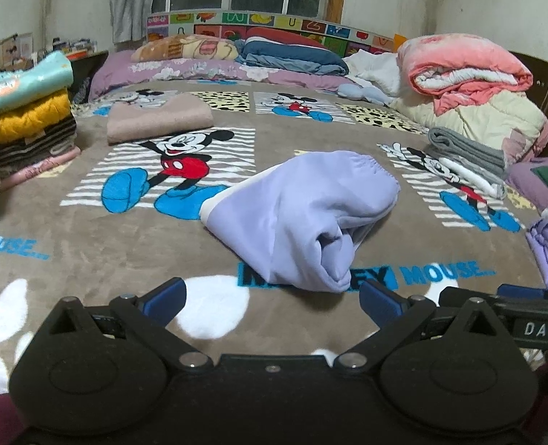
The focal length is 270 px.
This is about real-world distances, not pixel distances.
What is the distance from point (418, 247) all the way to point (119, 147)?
1.838 feet

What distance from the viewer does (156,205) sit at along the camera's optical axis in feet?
1.072

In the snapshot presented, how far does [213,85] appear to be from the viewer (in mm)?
1031

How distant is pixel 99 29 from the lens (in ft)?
3.911

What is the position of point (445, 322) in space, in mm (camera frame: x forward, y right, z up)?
(77, 61, -36)

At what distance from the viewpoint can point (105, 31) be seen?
1214mm

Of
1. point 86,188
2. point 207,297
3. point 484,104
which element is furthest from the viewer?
point 484,104

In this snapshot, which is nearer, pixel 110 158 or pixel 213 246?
pixel 213 246

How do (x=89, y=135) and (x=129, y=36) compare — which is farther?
(x=129, y=36)

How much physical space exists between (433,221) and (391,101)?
936 mm

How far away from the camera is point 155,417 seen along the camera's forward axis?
3.9 cm

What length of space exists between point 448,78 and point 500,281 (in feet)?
2.858

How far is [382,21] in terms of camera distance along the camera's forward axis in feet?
4.557

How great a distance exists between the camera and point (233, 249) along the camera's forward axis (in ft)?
0.911

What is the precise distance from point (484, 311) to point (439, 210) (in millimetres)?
398

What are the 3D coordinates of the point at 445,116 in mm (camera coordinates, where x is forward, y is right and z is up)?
(797, 638, 392)

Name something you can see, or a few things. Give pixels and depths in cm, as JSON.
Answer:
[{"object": "folded beige garment", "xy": [156, 119], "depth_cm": 50.3}, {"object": "Mickey Mouse blanket", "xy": [91, 246], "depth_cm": 25.5}]

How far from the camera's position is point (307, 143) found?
0.557 m
